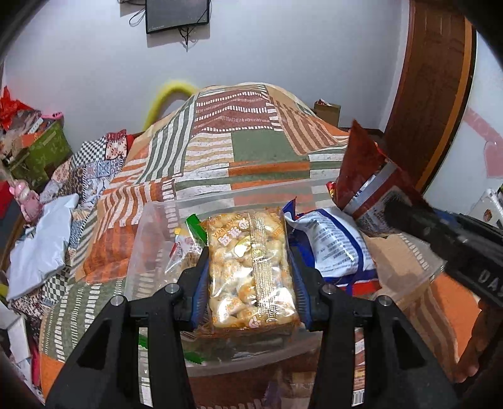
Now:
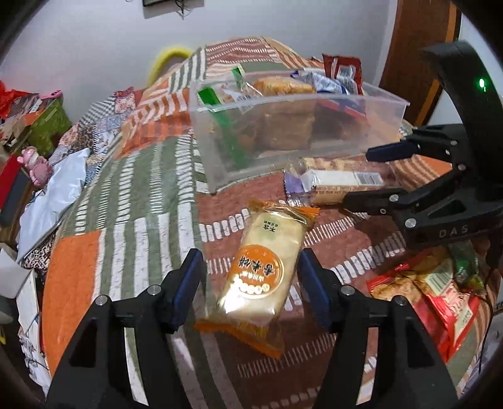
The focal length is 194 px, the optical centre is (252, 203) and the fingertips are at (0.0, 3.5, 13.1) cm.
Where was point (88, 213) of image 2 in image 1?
[64, 341]
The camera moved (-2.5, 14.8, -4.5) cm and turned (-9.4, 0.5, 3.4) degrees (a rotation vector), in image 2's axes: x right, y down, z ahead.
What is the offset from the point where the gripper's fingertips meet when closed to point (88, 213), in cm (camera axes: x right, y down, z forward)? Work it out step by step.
Same point in image 1: (64, 341)
Lens distortion: too large to triangulate
Depth ≈ 15.6 cm
Right of the camera ≈ -18.0 cm
Down from the camera ≈ 1.2 cm
From the fingertips = (right, down, depth) − fingertips = (-18.0, 1.2, 15.6) − (0.0, 3.5, 13.1) = (-18.0, -2.3, 2.5) cm
Would closing now pinch that exact spot? no
